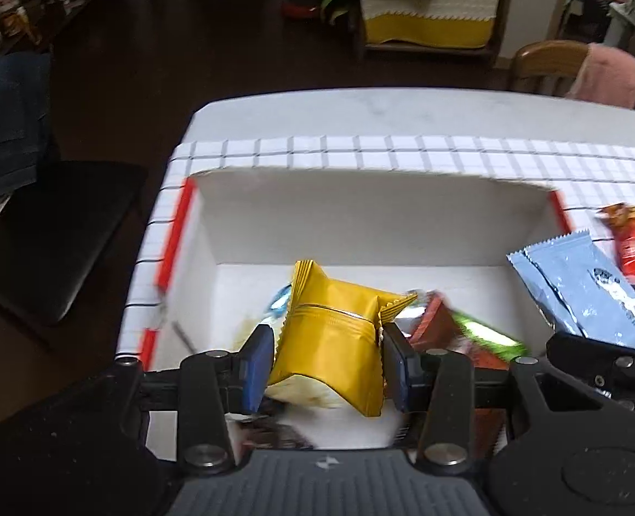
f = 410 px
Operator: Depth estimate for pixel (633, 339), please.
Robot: 149 mm
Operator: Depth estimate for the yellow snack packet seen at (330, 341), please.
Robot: 144 mm
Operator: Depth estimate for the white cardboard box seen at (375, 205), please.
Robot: 309 mm
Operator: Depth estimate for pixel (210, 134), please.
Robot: 478 mm
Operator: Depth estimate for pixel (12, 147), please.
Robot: 774 mm
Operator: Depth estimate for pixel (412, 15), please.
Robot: 1630 mm
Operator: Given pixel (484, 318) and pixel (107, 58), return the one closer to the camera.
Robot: pixel (484, 318)
